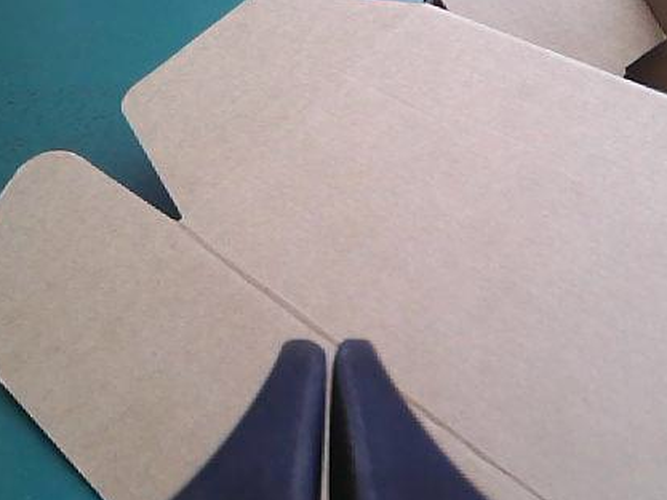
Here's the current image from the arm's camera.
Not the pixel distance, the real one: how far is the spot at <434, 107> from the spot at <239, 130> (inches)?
4
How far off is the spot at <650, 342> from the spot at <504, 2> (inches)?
10
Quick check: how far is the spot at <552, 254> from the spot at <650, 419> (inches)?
3
